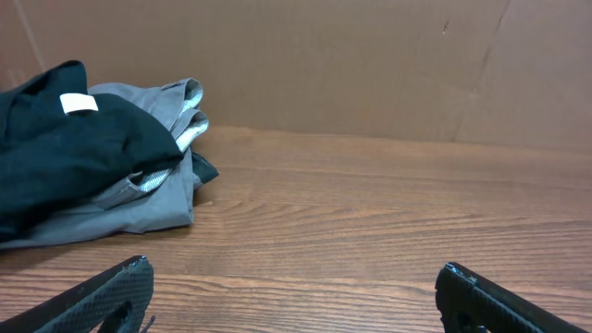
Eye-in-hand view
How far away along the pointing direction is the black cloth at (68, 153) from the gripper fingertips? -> 19 cm
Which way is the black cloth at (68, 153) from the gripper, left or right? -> left
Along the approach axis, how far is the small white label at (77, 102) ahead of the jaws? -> 28 cm
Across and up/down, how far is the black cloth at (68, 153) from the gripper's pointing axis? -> left 22 cm / down 4 cm
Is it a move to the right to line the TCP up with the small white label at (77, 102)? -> no
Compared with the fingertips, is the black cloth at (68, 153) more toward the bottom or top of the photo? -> top
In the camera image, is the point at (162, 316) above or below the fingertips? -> below
